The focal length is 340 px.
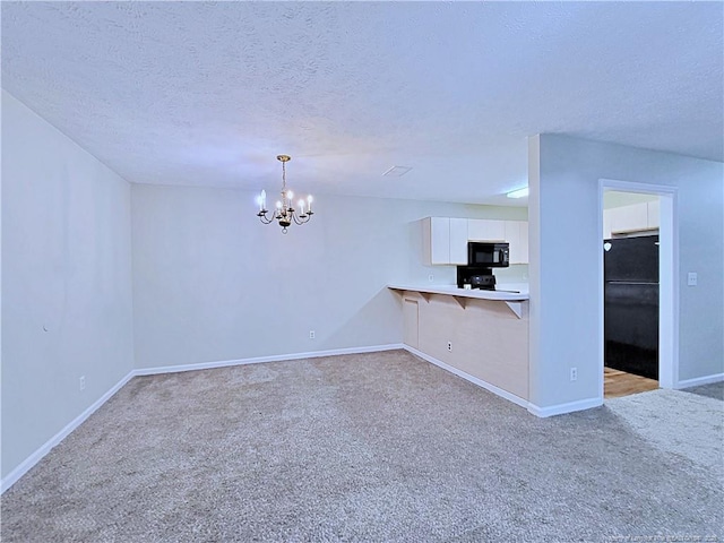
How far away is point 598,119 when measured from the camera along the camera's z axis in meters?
2.56

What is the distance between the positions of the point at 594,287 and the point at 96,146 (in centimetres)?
449

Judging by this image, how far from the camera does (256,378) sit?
401 centimetres

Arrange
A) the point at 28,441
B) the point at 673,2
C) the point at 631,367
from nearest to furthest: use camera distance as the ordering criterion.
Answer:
the point at 673,2 → the point at 28,441 → the point at 631,367

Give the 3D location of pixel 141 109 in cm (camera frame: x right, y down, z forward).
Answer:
(-146, -108, 228)

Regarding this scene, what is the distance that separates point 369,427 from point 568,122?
281 cm

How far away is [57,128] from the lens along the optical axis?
257 cm

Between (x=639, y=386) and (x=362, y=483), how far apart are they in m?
3.37

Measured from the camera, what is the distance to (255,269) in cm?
472

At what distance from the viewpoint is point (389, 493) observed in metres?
1.90

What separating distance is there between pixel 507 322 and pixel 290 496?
233 centimetres

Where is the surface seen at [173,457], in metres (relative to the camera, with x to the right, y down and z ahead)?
(-1.27, 1.25, 2.32)

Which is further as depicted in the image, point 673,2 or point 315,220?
point 315,220

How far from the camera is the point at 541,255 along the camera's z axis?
2836 mm

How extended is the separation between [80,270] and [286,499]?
2.58 meters

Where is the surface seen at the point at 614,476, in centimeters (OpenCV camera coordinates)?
(149, 121, 203)

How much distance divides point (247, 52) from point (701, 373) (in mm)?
5075

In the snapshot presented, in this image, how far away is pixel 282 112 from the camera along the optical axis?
7.76 feet

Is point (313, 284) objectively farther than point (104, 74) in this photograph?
Yes

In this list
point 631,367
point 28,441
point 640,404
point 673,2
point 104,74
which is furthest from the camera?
point 631,367

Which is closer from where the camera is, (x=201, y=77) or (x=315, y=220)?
(x=201, y=77)

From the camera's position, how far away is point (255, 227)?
471 cm

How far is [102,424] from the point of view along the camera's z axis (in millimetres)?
2842
